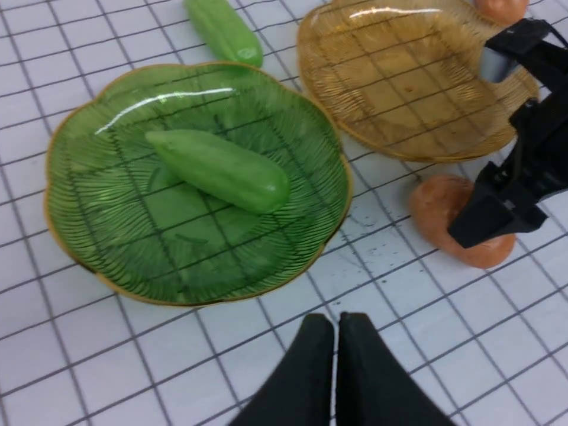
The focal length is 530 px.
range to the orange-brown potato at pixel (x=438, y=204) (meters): 0.443
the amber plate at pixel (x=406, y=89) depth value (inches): 22.8
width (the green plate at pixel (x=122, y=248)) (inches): 9.6
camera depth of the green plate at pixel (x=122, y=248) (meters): 0.440
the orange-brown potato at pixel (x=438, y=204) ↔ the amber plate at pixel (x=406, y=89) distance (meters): 0.187
